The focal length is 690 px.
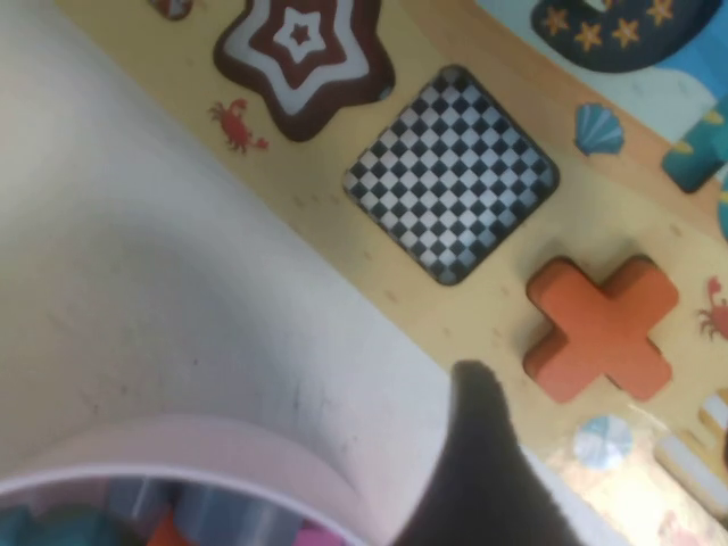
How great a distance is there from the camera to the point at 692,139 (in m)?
0.141

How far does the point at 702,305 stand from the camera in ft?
0.489

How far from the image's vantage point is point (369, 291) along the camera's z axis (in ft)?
0.478

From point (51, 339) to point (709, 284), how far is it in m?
0.142

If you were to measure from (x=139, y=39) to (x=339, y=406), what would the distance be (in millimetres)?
88

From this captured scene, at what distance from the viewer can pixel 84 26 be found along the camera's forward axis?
0.135 m

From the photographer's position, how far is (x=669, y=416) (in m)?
0.156

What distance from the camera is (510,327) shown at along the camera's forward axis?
14.9 cm

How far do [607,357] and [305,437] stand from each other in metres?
0.068

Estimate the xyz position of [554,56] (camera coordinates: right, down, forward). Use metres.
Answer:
(0.039, -0.044, 0.136)

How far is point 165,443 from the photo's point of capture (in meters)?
0.132

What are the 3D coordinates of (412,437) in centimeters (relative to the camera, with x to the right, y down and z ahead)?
(1.3, 3.6, 15.9)

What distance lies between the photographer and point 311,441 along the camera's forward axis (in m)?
0.158

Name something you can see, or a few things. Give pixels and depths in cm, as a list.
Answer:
- board (324, 222): 14.2 cm

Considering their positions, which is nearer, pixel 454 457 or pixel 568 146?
pixel 454 457

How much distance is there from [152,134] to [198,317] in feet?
0.130

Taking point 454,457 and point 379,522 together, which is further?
point 379,522

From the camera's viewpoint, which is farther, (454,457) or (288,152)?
(288,152)
